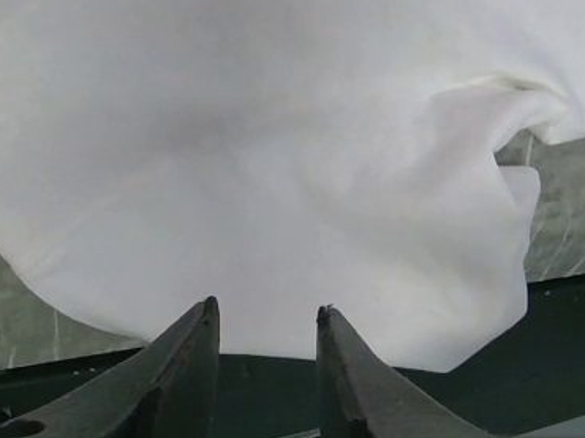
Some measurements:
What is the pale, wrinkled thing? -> It is a piece of white cloth.
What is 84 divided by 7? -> 84 divided by 7 is 12.
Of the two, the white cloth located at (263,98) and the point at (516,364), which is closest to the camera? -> The white cloth located at (263,98) is nearer the lens.
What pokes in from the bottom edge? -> Those are the two dark fingers of the gripper.
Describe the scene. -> A white cloth with soft folds and a rumpled right side fills most of the view. It lies on a scuffed grey-green surface and hangs over a dark strip along the lower part. Two dark gripper fingers reach up from below.
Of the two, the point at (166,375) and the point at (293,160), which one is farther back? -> It would be the point at (293,160).
